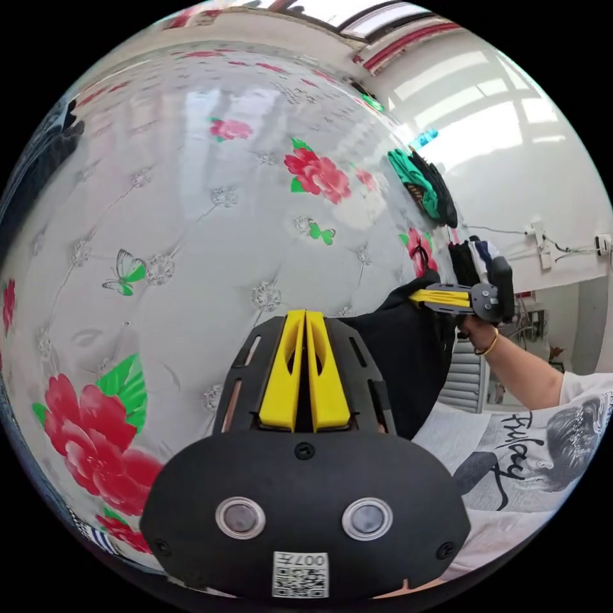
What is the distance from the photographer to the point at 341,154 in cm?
28.6

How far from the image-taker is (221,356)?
143 mm

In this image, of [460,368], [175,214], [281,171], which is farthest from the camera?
[460,368]

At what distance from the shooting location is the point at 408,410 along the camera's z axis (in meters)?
0.244

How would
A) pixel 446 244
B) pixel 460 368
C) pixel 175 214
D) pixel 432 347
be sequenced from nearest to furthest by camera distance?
pixel 175 214 < pixel 432 347 < pixel 446 244 < pixel 460 368

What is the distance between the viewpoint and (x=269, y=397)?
0.067 meters

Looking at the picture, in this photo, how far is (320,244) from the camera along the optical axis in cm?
21.9

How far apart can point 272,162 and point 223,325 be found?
229 mm

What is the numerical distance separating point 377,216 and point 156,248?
353 millimetres

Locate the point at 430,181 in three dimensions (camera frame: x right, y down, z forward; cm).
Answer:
(36.8, -39.7, 38.0)

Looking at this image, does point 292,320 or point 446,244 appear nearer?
point 292,320

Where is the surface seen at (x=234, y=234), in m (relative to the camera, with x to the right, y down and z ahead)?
(-0.076, -0.079, 0.163)

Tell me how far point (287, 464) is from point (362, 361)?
0.191ft

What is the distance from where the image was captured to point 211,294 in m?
0.147

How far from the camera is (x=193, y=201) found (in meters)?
0.143

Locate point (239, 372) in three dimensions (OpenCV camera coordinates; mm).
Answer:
(-32, 27, 76)

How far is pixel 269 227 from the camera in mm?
185

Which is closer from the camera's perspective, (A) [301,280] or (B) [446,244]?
(A) [301,280]

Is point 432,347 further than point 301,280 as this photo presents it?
Yes

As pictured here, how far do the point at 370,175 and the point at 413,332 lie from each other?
14.10 inches

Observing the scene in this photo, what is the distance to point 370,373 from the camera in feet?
0.256

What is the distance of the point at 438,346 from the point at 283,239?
339 millimetres

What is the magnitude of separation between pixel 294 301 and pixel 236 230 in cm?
9.6
